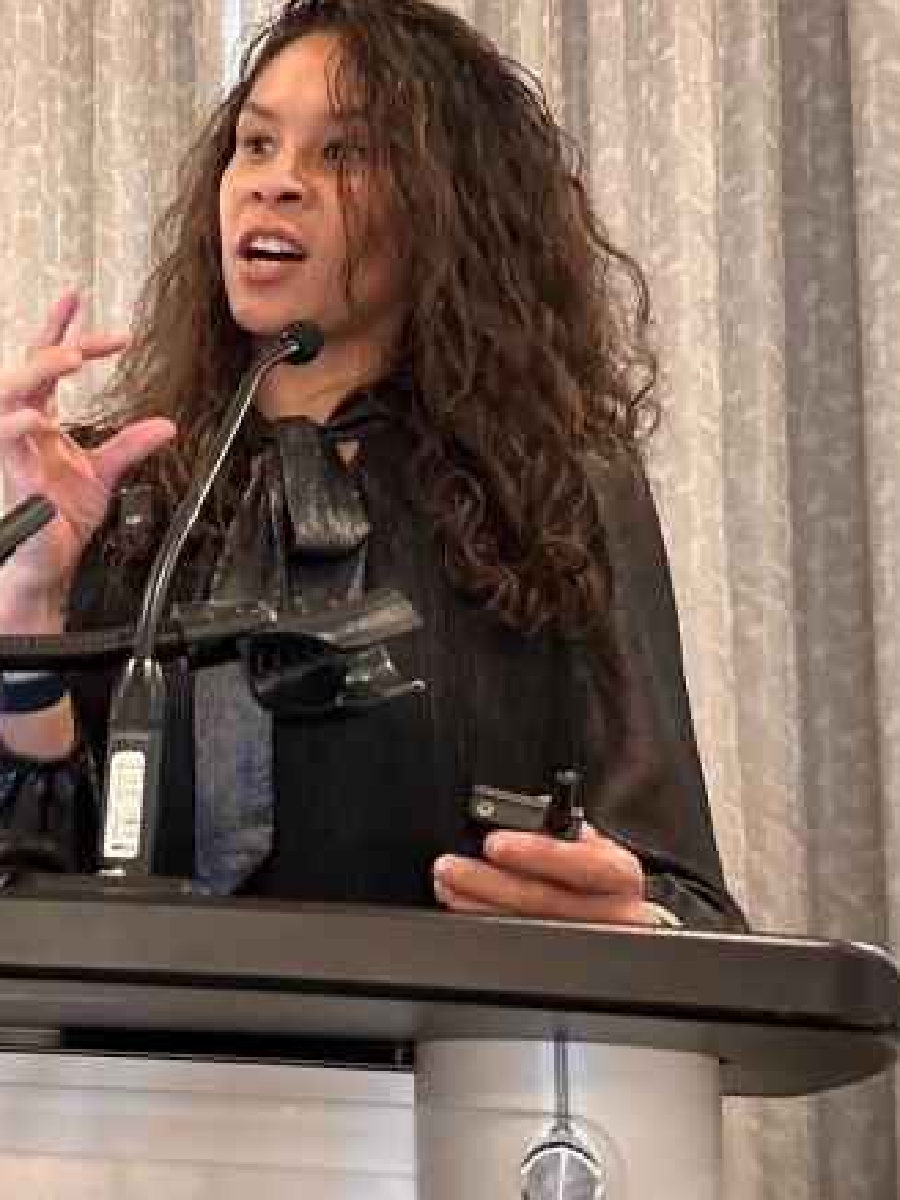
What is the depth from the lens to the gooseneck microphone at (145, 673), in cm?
78.0
